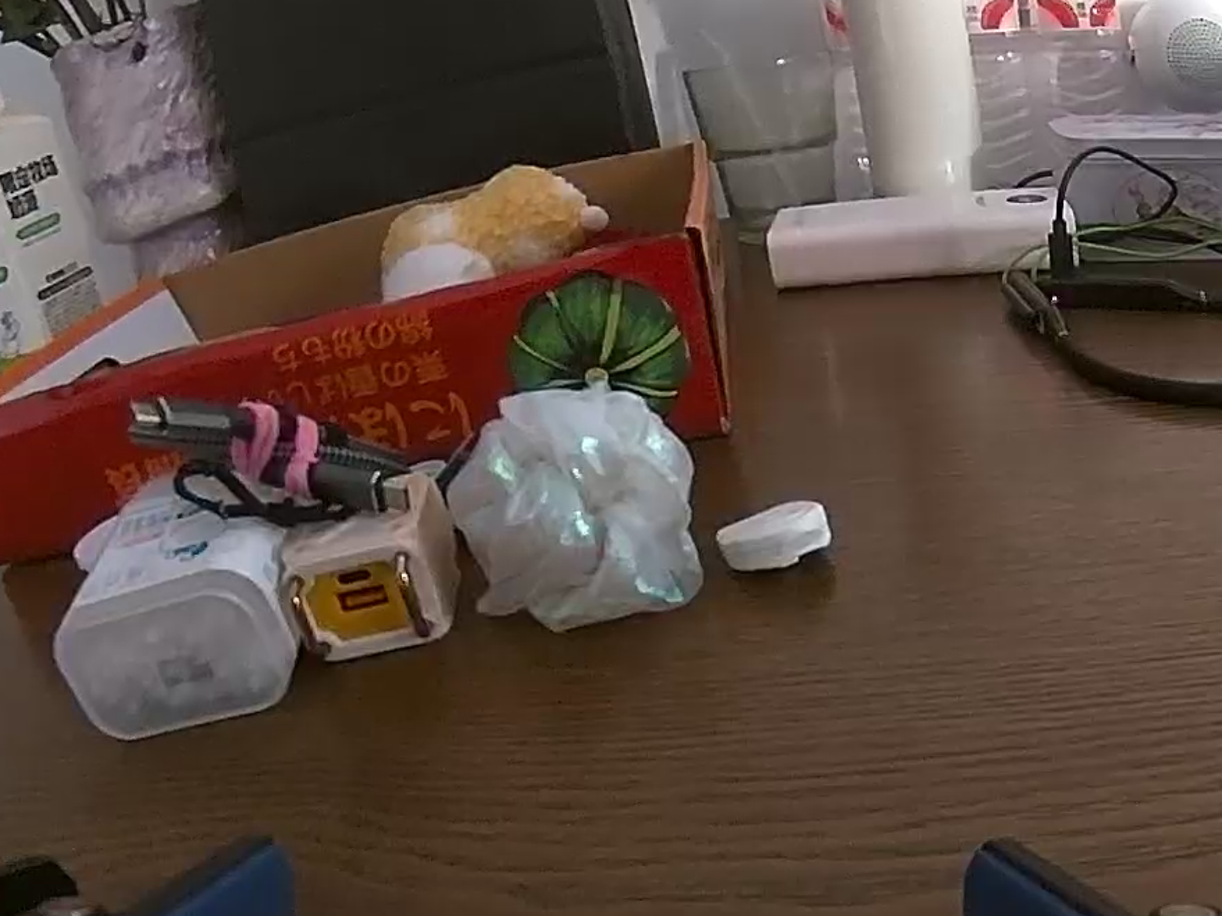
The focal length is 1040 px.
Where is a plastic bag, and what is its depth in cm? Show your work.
Location: (570, 499)
Opposite edges: (454, 521), (688, 495)
Size in the image = √((688 − 454)² + (521 − 495)²) = 235 px
Physical size ≈ 5.9 cm
Depth = focal length × physical size ÷ size in the image = 1040 × 5.9 ÷ 235 = 26.1 cm
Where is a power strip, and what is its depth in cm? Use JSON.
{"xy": [887, 236], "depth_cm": 44.9}
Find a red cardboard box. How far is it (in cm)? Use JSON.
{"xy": [640, 280], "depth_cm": 31.4}
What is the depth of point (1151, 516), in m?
0.254
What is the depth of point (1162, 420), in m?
0.299
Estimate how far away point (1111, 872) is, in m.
0.164
